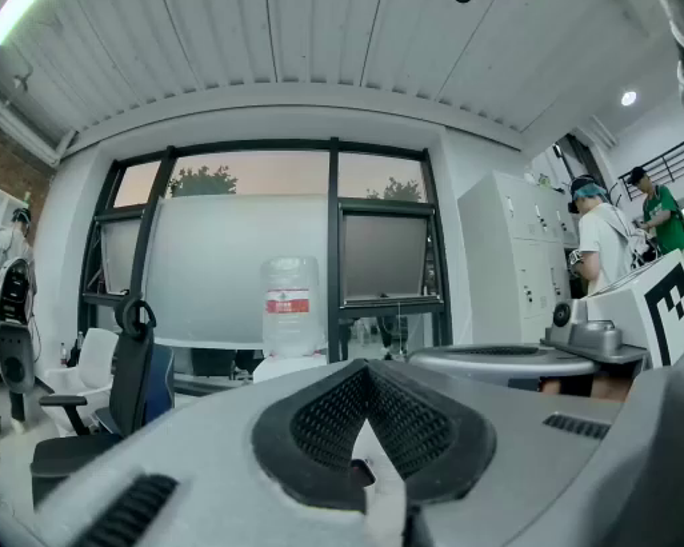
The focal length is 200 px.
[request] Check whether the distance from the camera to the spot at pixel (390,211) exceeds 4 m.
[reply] no
